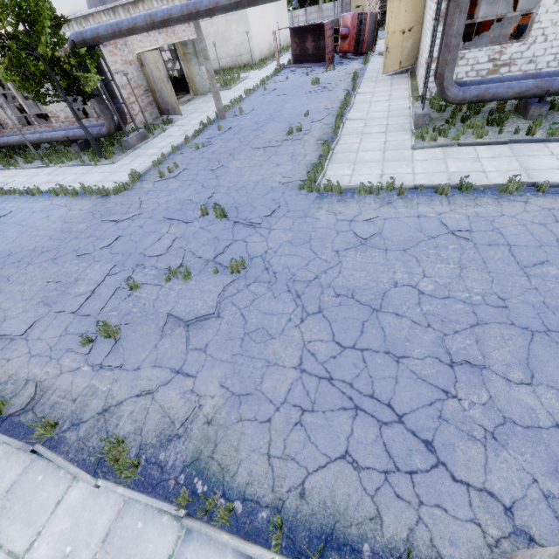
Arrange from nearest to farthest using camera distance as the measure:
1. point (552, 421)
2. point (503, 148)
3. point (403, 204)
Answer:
point (552, 421) < point (403, 204) < point (503, 148)

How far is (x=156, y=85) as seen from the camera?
66.3ft

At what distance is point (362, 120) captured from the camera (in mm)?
13766

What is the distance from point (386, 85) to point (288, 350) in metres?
19.8

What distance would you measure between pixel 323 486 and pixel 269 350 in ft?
7.48

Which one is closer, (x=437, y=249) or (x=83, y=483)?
(x=83, y=483)

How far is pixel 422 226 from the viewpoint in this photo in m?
7.25

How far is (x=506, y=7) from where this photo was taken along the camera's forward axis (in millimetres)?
20219

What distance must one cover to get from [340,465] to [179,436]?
8.31ft

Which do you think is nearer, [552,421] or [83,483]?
[552,421]

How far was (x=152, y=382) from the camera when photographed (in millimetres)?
5238

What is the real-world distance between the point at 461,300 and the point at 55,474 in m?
7.65

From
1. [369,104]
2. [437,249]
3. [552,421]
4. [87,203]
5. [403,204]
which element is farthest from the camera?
[369,104]

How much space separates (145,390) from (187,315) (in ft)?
5.60

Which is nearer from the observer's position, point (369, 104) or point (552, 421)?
point (552, 421)

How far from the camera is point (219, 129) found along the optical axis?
1656cm

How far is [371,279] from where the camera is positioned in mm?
6246

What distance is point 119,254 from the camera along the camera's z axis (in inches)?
338

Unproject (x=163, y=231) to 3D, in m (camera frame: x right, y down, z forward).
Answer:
(-3.79, -1.56, 9.16)

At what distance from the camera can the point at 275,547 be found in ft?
10.7

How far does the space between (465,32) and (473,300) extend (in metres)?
26.6

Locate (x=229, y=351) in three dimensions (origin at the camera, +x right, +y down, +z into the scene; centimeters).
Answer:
(-99, 142, 550)

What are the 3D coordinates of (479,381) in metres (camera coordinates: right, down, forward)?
(3.12, 1.59, 4.36)
